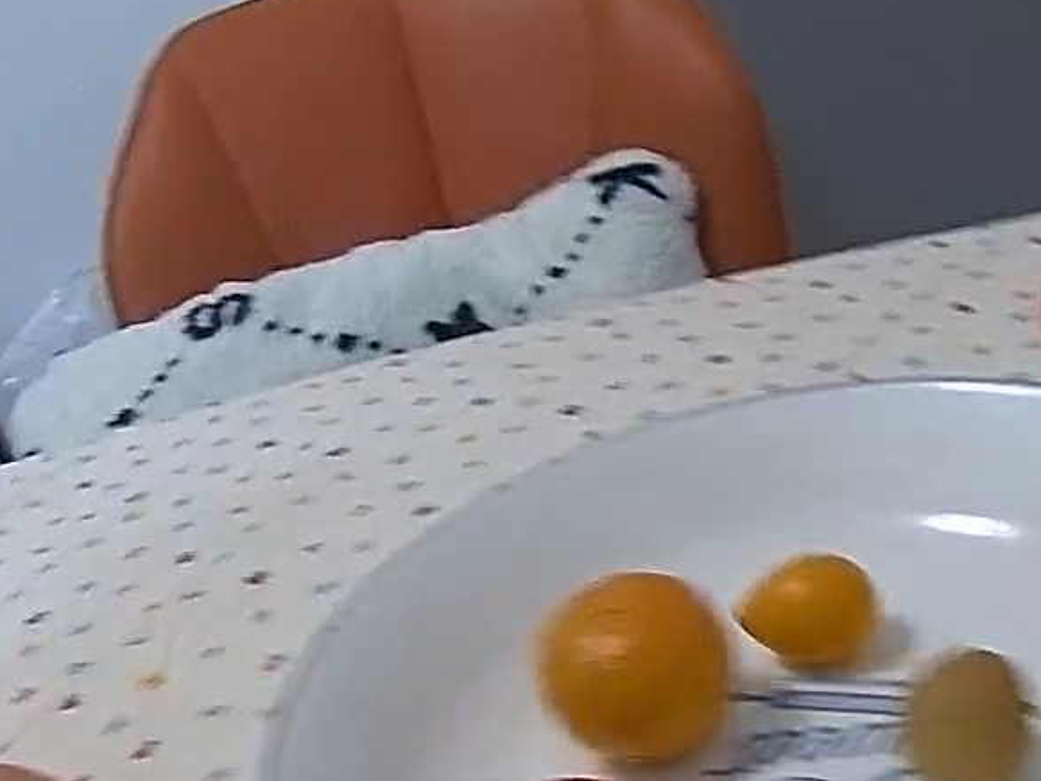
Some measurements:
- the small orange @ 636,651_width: 4 cm
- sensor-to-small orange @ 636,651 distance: 25 cm
